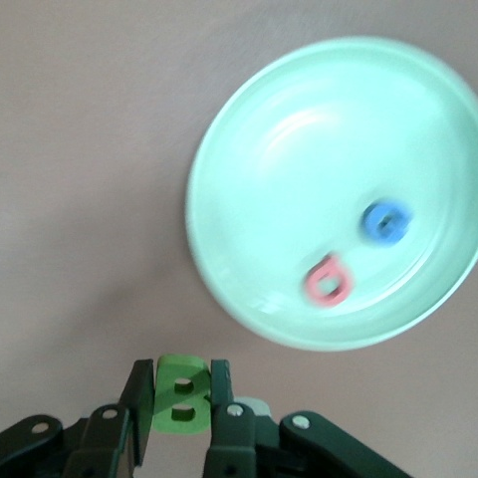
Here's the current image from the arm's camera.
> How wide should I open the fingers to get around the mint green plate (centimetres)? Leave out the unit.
20.3
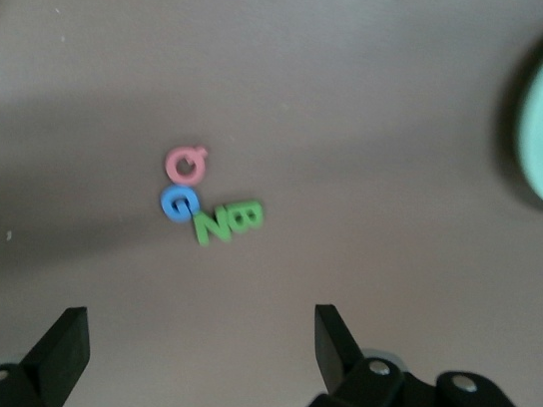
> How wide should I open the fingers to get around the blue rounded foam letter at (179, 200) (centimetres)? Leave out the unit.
3.3
